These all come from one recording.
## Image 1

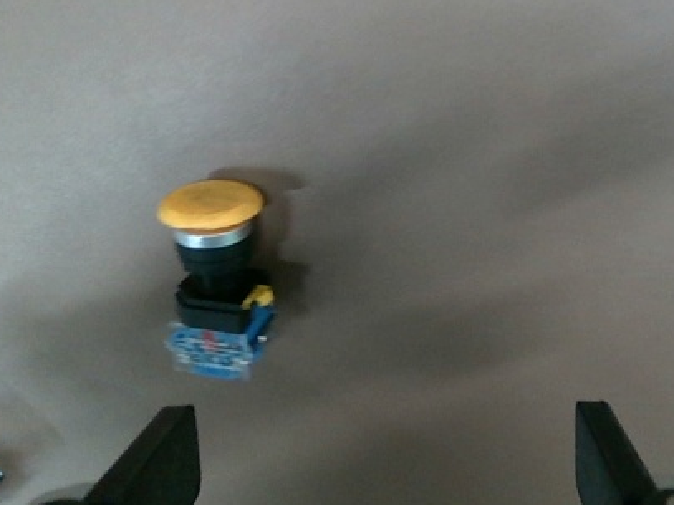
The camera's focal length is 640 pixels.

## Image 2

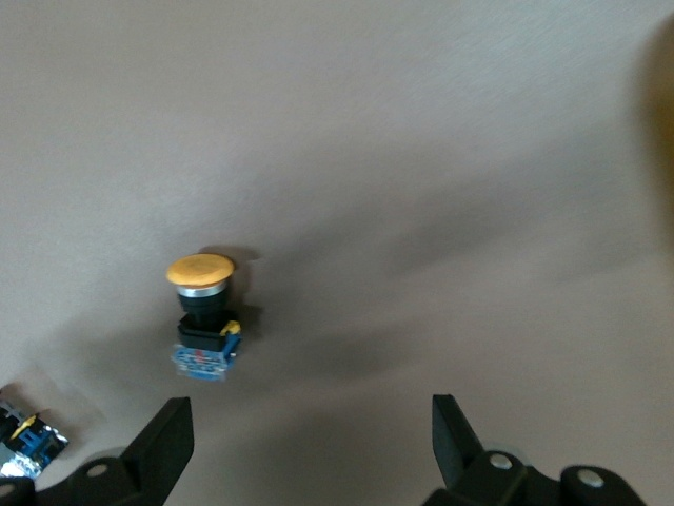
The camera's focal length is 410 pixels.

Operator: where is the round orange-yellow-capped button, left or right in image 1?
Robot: left
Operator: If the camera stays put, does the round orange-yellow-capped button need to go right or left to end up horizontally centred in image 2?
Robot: right
